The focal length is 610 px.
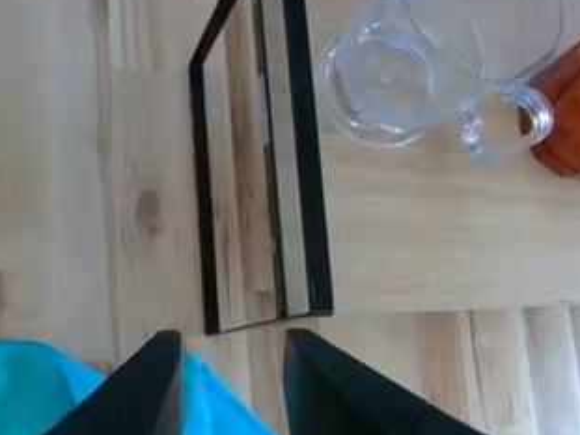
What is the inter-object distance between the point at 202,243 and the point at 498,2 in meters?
0.237

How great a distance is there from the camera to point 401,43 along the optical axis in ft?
0.834

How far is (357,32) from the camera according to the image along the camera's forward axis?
0.958ft

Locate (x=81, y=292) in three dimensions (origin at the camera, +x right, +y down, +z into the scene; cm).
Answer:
(-14.1, 5.0, 39.2)

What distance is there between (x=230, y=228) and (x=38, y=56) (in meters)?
0.188

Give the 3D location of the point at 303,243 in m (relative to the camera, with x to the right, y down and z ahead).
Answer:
(0.004, 0.011, 0.258)

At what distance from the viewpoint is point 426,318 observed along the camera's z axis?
47.7 centimetres

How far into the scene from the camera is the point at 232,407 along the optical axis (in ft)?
1.305

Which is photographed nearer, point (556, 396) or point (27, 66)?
point (27, 66)

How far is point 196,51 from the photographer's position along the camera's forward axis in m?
0.456

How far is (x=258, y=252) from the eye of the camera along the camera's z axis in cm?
44.3

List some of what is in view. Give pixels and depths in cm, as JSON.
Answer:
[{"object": "shelf board", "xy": [472, 232], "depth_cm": 32.8}]

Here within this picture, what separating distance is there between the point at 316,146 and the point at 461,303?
114 mm

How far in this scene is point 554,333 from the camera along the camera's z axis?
51.1 centimetres

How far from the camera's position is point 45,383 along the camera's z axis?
0.364m

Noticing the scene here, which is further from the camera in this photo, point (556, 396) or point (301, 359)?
point (556, 396)

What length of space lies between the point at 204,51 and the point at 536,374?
35.2cm

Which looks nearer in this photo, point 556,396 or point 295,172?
point 295,172
